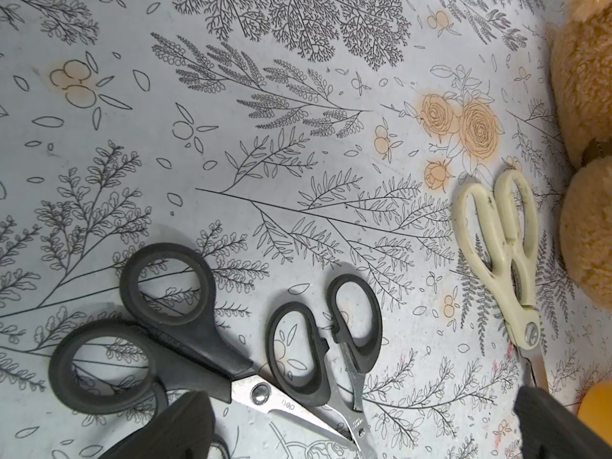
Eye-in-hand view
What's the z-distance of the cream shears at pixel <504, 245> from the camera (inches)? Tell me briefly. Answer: The depth is 8.4 inches.
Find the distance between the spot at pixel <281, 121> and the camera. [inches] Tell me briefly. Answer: The depth is 6.8 inches.
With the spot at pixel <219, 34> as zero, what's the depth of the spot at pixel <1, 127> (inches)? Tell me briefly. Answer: -1.1 inches.
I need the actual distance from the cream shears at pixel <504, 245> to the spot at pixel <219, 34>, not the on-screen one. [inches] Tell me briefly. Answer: That's roughly 8.3 inches.
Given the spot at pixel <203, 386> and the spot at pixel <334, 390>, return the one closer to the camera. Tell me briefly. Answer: The spot at pixel <203, 386>.
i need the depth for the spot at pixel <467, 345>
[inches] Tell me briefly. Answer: Looks like 8.4 inches.
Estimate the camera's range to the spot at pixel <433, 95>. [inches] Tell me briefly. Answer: 8.3 inches or so.
